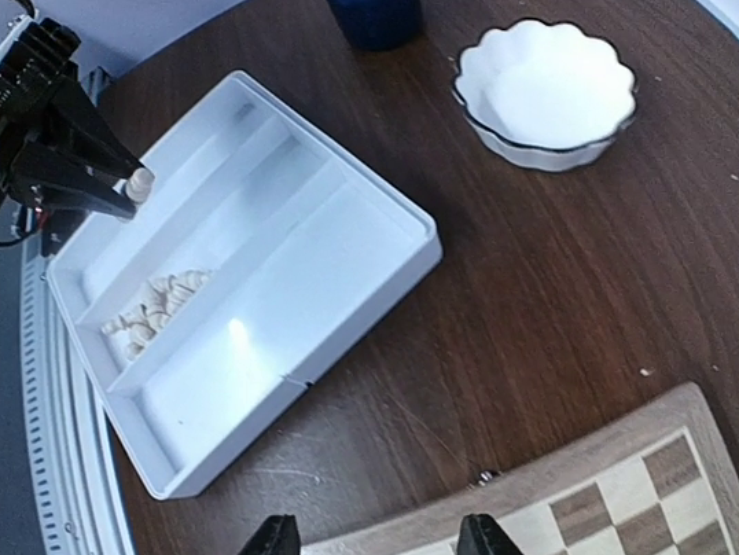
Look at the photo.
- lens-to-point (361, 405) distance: 31 cm
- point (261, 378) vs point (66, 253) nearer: point (261, 378)
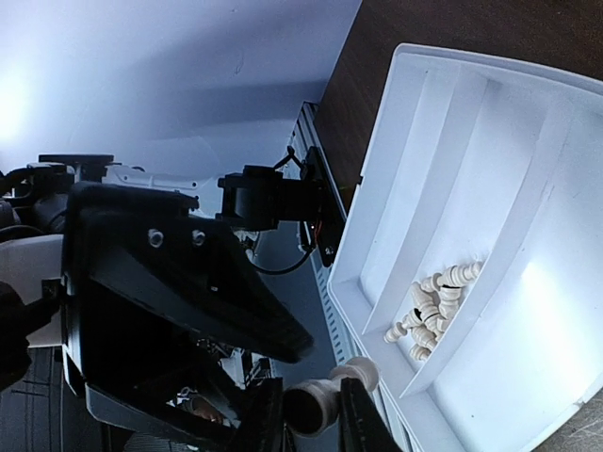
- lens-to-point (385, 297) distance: 28 cm
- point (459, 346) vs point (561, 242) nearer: point (561, 242)
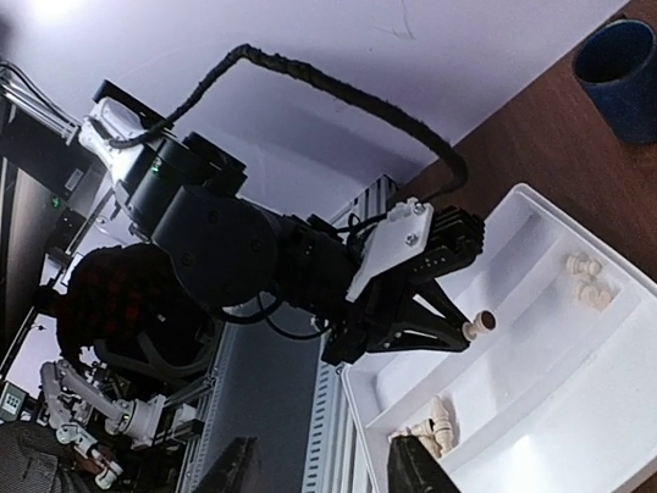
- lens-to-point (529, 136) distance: 44 cm
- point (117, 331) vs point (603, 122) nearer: point (603, 122)
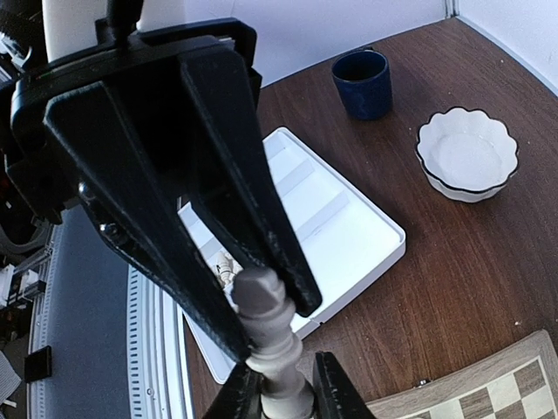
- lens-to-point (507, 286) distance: 26 cm
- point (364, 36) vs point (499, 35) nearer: point (499, 35)
